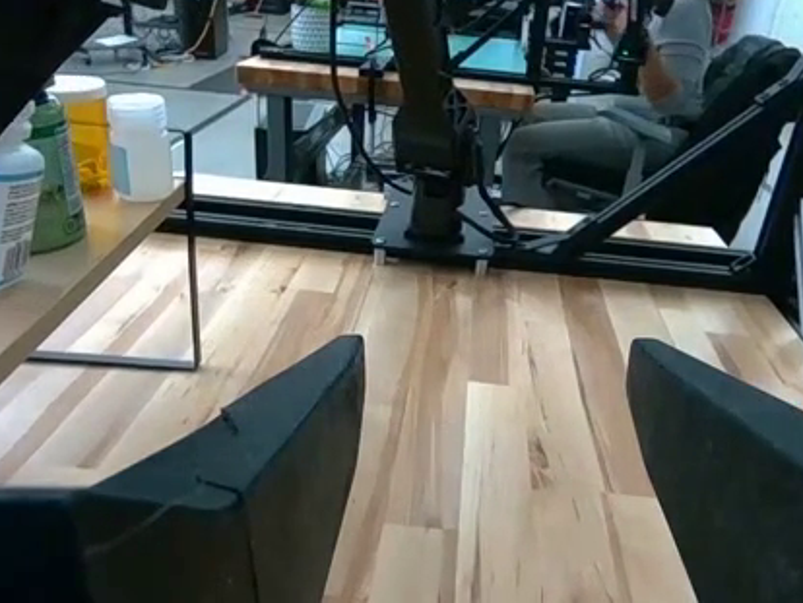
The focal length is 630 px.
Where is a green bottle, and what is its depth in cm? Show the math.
Position in the image: (63, 214)
Edges: (53, 97), (58, 246)
Apparent span = sqrt((58 - 53)^2 + (246 - 97)^2) = 149 px
Physical span ≈ 7.5 cm
Depth = focal length * physical span / apparent span = 630 * 7.5 / 149 = 31.7 cm
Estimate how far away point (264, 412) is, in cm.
7.5
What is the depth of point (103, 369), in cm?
48.1
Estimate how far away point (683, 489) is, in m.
0.086
